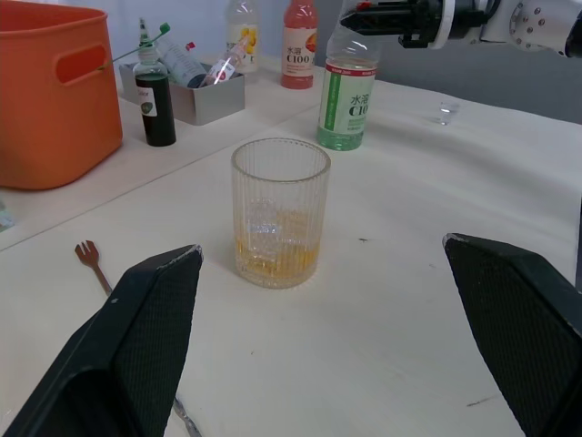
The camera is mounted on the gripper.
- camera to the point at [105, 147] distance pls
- 41.3 cm.
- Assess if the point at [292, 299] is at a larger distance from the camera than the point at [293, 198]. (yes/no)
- Yes.
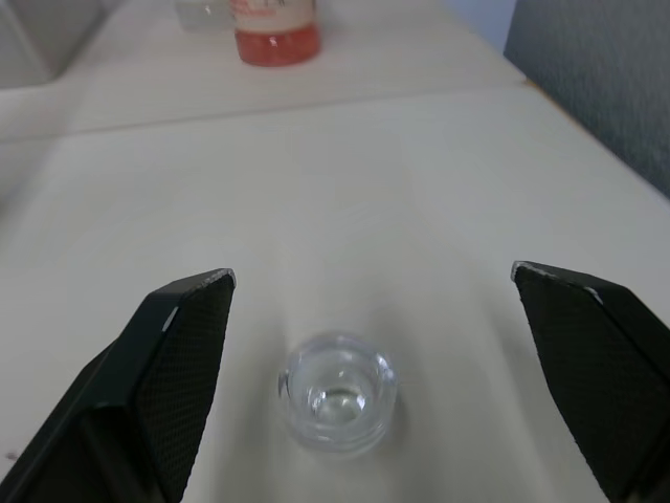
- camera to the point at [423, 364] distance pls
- 12.5 cm.
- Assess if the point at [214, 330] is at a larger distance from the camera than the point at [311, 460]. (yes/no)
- No.
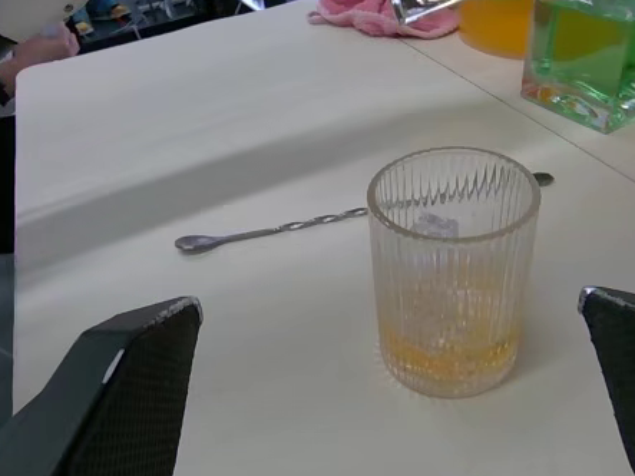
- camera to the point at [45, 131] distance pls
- 53.1 cm.
